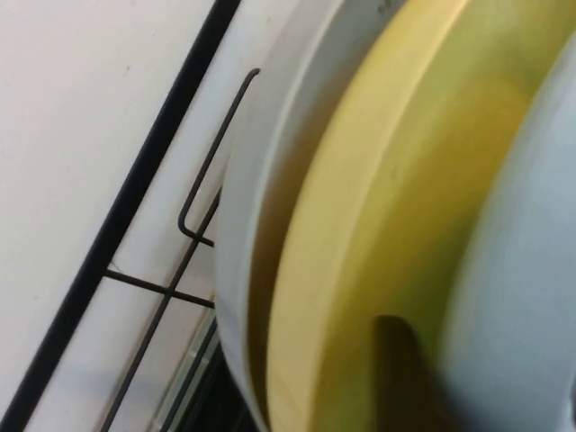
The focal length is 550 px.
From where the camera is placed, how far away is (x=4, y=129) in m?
0.224

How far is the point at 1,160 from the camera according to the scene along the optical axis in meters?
0.227
